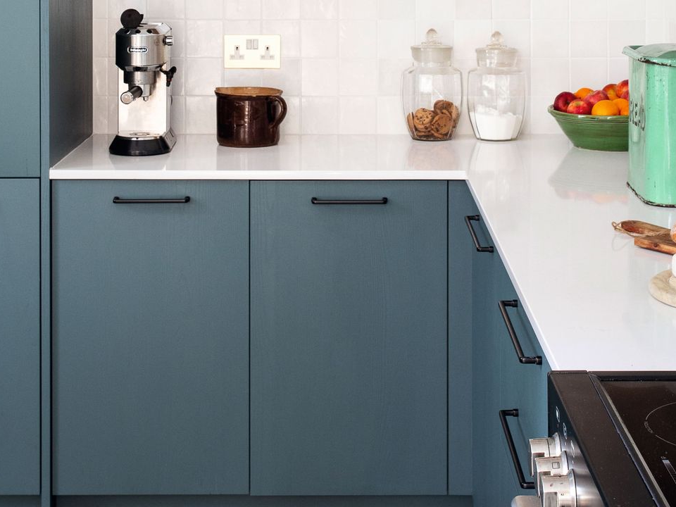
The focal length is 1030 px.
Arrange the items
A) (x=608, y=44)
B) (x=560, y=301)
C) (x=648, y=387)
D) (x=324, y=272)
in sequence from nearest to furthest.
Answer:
1. (x=648, y=387)
2. (x=560, y=301)
3. (x=324, y=272)
4. (x=608, y=44)

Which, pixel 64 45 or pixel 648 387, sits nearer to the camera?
pixel 648 387

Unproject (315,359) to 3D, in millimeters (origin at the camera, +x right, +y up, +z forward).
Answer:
(-55, -257, 2494)

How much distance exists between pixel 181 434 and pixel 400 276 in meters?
0.67

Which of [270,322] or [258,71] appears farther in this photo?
[258,71]

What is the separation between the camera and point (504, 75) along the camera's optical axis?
2874mm

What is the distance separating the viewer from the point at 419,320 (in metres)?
2.48

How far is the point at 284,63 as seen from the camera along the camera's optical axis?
3.00 metres

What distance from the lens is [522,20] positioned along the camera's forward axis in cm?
298

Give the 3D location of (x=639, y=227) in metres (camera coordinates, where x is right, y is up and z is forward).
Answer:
(0.52, 0.04, 1.75)

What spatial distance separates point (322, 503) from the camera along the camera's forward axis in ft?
8.64

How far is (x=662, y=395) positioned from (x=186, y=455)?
5.58ft

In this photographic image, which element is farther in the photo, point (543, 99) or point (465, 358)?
point (543, 99)

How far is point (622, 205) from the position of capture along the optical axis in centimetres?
204

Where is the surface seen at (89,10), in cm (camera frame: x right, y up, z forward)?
(-70, 68, 290)

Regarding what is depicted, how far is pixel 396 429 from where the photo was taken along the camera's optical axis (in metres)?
2.53

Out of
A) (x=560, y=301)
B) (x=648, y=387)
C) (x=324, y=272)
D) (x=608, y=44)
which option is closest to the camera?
(x=648, y=387)

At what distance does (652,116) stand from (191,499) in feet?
4.91

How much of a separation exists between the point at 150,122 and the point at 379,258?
73cm

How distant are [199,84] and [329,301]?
904 millimetres

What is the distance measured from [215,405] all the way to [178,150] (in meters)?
0.68

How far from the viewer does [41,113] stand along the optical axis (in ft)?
8.01

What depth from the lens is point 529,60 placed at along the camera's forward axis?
3.00 meters
